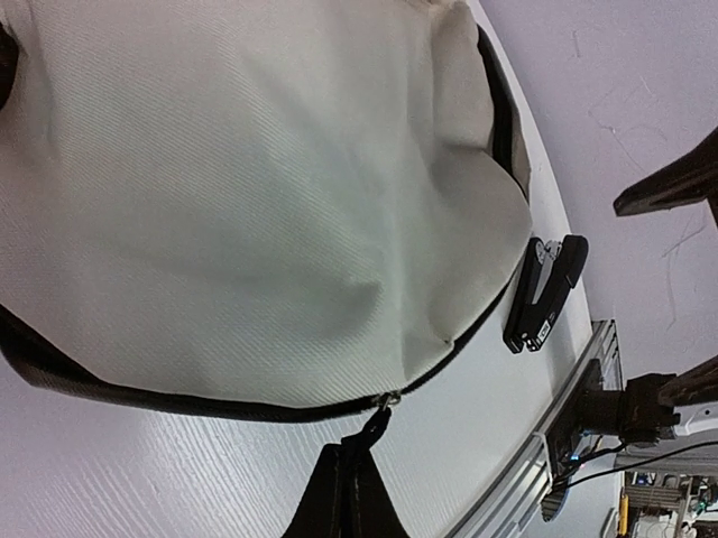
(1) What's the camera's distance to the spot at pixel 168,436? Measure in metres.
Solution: 0.171
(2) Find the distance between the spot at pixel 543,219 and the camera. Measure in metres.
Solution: 0.466
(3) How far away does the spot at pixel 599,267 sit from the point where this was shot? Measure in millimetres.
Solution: 525
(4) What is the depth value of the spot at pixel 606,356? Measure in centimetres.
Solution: 53.0
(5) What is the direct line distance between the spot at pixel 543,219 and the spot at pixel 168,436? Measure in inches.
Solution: 19.1
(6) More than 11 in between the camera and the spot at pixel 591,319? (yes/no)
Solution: Yes
